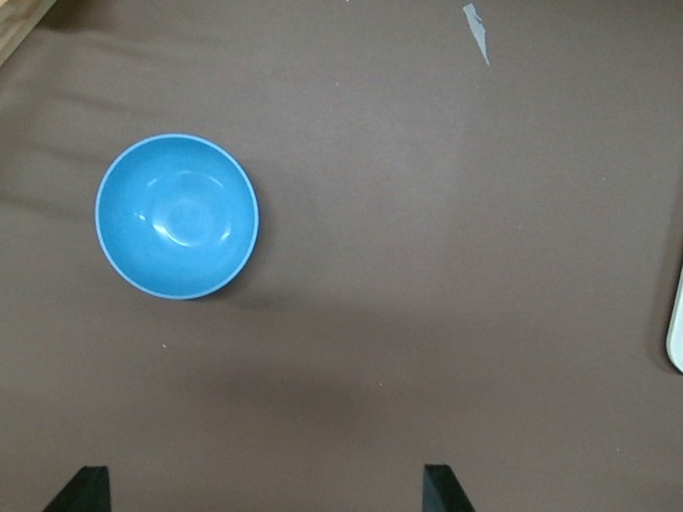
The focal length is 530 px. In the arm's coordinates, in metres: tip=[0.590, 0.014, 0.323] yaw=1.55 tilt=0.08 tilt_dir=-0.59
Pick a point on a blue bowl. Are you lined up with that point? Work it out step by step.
Blue bowl: pixel (177, 201)
Where the gripper would land: (305, 288)
Gap right in the image ~ -0.113 m
Gap up in the image ~ 0.082 m
Image right, in the arm's axes = (cos(yaw), sin(yaw)) = (cos(1.55), sin(1.55)) = (0.021, 1.000)
Image up, in the arm's axes = (-sin(yaw), cos(yaw)) = (-1.000, 0.021)
Move = gap right * image right + gap up * image up = -0.113 * (0.021, 1.000) + 0.082 * (-1.000, 0.021) = (-0.084, -0.111) m
Goal = tip + move = (0.590, 0.014) + (-0.084, -0.111) = (0.506, -0.097) m
Length of the move = sqrt((-0.084)**2 + (-0.111)**2) = 0.139 m
Lined up (within 0.02 m)? 0.139 >= 0.02, so no
